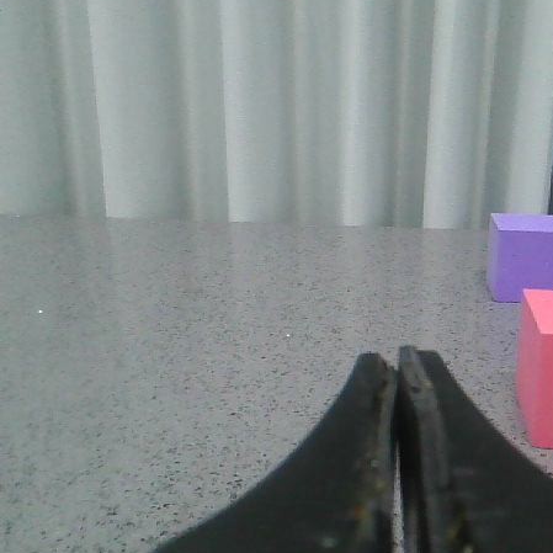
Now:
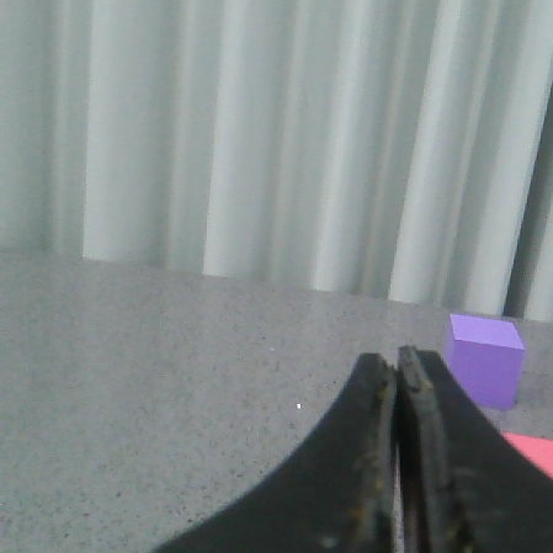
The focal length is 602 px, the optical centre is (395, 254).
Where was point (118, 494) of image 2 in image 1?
[155, 399]
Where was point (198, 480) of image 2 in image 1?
[240, 382]
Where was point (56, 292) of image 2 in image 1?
[80, 246]
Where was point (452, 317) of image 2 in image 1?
[495, 216]
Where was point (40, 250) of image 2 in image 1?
[62, 216]
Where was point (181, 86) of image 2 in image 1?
[183, 25]
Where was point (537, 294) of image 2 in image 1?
out of view
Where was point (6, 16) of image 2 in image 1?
out of view
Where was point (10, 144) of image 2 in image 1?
[19, 108]
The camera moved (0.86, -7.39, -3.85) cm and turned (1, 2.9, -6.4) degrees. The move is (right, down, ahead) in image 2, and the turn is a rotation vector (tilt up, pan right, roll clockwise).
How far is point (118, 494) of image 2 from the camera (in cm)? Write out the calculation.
In image 1: (155, 399)
Lens distortion: small
With the camera's turn undone = (155, 399) rotated by (-1, -2.9, 6.4) degrees = (102, 383)
Parallax in y = 383 - 494 = -111 px
Pixels from centre = 383 - 254 = 129 px
Depth = (focal length * move down - pixels from centre * move ahead) / parallax = (602 * (-7.39) - 129 * (-3.85)) / (-111) = (-4448.78 - (-496.65)) / (-111) = -3952.13 / (-111) = 35.6 cm
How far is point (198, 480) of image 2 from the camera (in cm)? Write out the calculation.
In image 1: (240, 382)
Lens distortion: small
With the camera's turn undone = (240, 382) rotated by (-1, -2.9, 6.4) degrees = (192, 375)
Parallax in y = 375 - 480 = -105 px
Pixels from centre = 375 - 254 = 121 px
Depth = (focal length * move down - pixels from centre * move ahead) / parallax = (602 * (-7.39) - 121 * (-3.85)) / (-105) = (-4448.78 - (-465.85)) / (-105) = -3982.93 / (-105) = 37.9 cm
